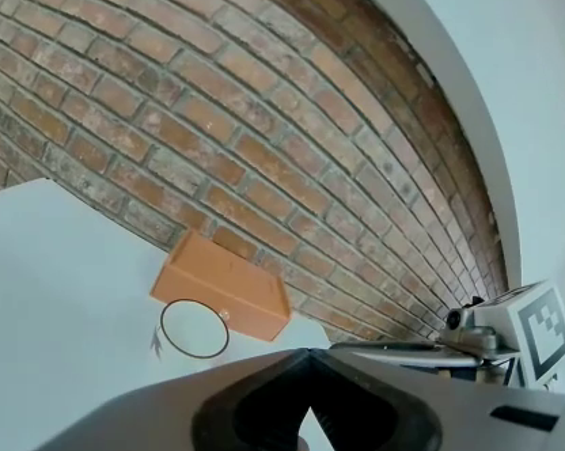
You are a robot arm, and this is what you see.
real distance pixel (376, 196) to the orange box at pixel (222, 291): 39 centimetres
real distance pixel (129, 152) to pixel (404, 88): 57 centimetres
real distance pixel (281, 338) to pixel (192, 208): 32 centimetres
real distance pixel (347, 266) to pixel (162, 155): 47 centimetres
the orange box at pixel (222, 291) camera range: 31 centimetres
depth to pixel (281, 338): 39 centimetres
